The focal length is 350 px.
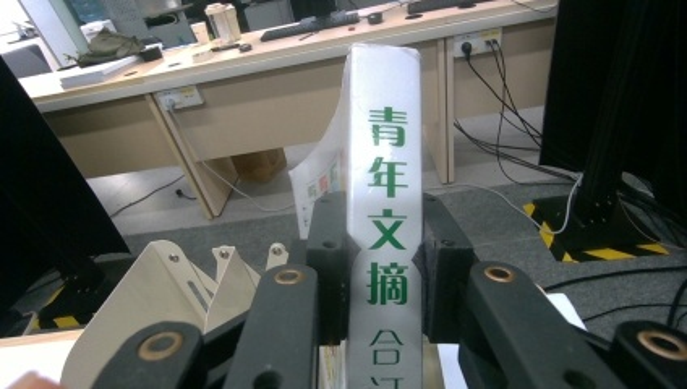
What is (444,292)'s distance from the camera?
7.9cm

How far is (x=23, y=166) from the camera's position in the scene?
1.20m

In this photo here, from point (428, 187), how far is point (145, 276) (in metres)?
1.50

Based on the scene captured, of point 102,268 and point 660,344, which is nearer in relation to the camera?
point 660,344

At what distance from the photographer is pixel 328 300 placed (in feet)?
0.26

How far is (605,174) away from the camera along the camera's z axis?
117.7 centimetres

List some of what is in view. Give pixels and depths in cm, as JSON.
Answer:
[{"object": "white magazine", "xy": [381, 195], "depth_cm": 9.0}, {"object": "wooden expanding rack", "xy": [164, 284], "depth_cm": 32.2}]

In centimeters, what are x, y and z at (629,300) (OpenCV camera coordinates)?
(85.8, 31.3, 104.5)

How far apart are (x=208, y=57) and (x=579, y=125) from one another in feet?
4.65

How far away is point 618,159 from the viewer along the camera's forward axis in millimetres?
1142

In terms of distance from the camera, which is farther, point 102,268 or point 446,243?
point 102,268

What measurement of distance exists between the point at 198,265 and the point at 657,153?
1.72 m

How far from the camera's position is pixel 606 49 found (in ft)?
3.34

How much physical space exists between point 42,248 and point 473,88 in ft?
5.93

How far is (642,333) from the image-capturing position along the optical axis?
0.185 ft

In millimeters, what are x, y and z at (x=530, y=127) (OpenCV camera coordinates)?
(827, -304, 1542)

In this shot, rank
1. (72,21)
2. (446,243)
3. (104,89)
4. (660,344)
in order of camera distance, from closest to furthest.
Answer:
(660,344) → (446,243) → (104,89) → (72,21)

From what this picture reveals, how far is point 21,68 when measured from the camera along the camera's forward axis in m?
3.74
